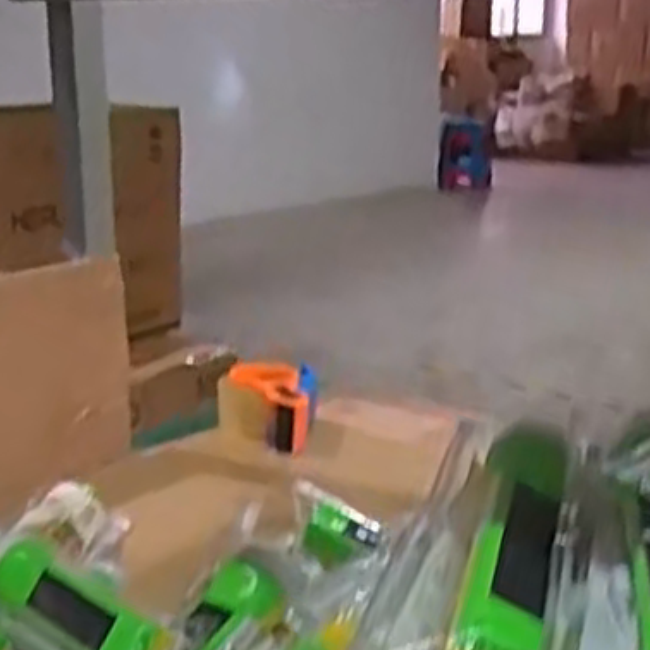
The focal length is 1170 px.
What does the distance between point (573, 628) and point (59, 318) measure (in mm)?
797

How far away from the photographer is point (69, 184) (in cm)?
120.7

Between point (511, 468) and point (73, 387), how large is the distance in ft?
2.330

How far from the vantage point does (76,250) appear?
122.6 cm

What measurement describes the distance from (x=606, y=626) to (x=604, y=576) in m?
0.030

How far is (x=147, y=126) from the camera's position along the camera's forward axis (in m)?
2.800

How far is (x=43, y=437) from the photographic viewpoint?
1.208 m

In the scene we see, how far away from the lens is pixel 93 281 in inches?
47.82

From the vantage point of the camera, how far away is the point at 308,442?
1.305m

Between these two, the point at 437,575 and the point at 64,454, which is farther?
the point at 64,454

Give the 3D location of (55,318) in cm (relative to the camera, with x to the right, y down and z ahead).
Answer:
(-27.6, -0.6, 118.8)

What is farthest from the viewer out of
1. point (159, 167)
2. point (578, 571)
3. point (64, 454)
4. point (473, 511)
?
point (159, 167)

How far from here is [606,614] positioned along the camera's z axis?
508mm

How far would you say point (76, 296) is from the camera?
1.204m

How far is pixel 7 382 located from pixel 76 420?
0.346 ft

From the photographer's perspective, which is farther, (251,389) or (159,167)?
(159,167)

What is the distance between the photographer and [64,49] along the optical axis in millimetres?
1214

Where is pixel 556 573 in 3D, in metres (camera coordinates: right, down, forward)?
(0.106, 0.114, 0.535)

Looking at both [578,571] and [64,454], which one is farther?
[64,454]

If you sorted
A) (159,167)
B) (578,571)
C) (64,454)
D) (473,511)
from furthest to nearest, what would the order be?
(159,167)
(64,454)
(473,511)
(578,571)

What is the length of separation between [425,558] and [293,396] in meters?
0.752

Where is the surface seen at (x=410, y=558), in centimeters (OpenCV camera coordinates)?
(4.2, 11.5, 57.3)

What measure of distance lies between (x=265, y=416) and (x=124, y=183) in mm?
1592
